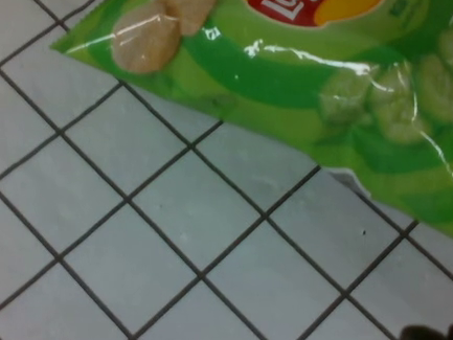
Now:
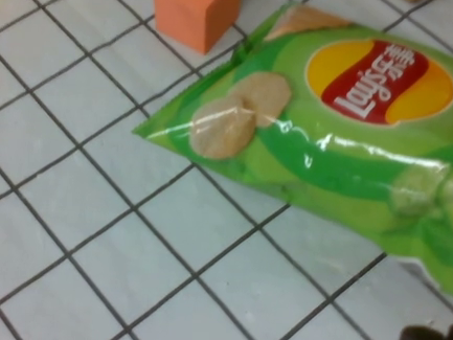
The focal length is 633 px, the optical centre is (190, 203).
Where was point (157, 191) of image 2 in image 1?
[83, 113]
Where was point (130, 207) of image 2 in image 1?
[55, 132]
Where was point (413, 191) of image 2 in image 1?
[343, 97]
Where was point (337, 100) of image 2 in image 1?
[264, 3]
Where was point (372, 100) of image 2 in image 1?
[301, 1]
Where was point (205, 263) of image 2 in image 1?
[137, 186]
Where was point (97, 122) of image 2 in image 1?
[15, 42]
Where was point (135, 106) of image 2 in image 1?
[55, 22]
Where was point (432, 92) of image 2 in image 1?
out of view
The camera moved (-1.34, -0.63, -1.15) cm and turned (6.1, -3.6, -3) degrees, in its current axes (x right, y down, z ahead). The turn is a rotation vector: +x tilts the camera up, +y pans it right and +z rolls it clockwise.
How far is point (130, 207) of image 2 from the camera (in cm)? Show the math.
In image 1: (55, 132)
Lens distortion: small
With the camera's turn undone = (55, 132) rotated by (-6.1, 3.6, 3) degrees = (99, 194)
Parallax in x = 99 - 130 = -31 px
Pixels from centre = 99 - 190 = -91 px
Depth = (focal length * move right - pixels from centre * move ahead) / parallax = (633 * (-1.34) - (-91) * (-1.15)) / (-31) = (-848.22 - 104.65) / (-31) = -952.87 / (-31) = 30.7 cm
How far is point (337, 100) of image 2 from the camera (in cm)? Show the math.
In image 1: (264, 3)
Lens distortion: small
With the camera's turn undone = (264, 3) rotated by (-6.1, 3.6, 3) degrees = (311, 78)
Parallax in x = 311 - 337 = -26 px
Pixels from centre = 311 - 190 = 121 px
Depth = (focal length * move right - pixels from centre * move ahead) / parallax = (633 * (-1.34) - 121 * (-1.15)) / (-26) = (-848.22 - (-139.15)) / (-26) = -709.07 / (-26) = 27.3 cm
